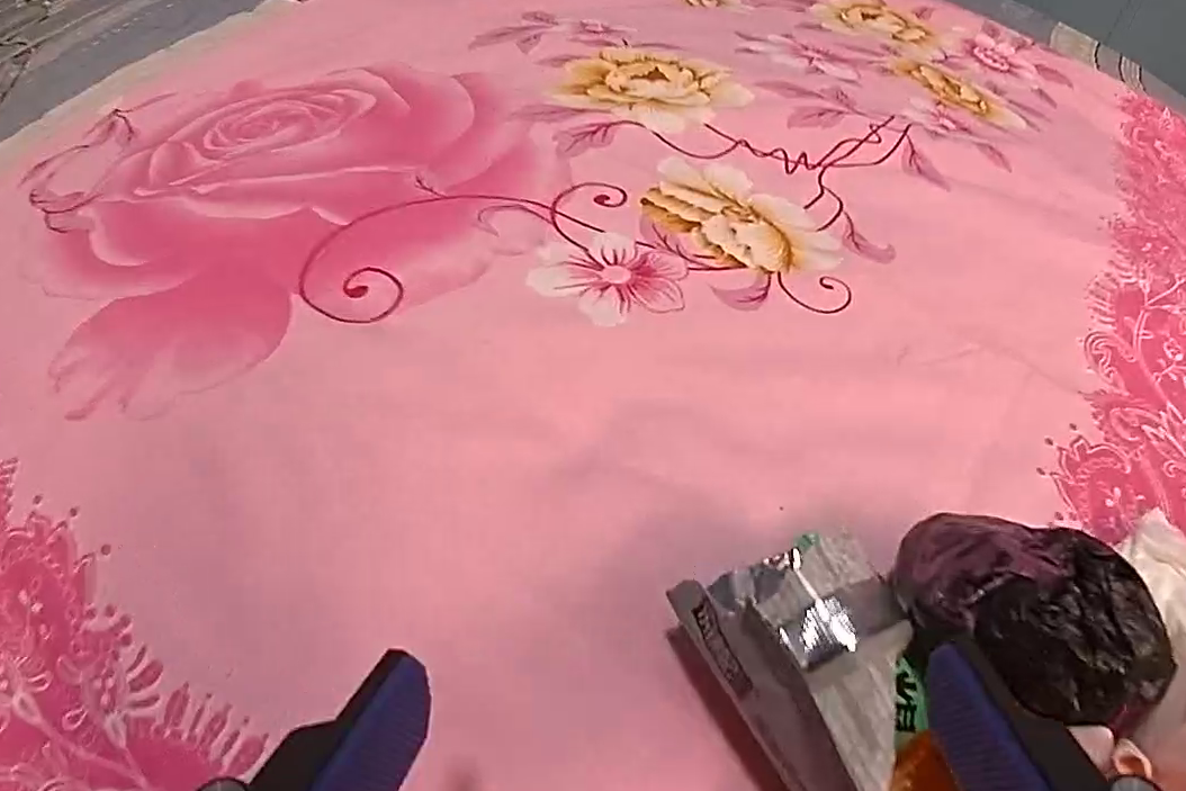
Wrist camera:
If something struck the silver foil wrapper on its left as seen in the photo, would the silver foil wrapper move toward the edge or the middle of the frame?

the edge

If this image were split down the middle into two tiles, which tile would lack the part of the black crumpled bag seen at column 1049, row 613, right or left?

left

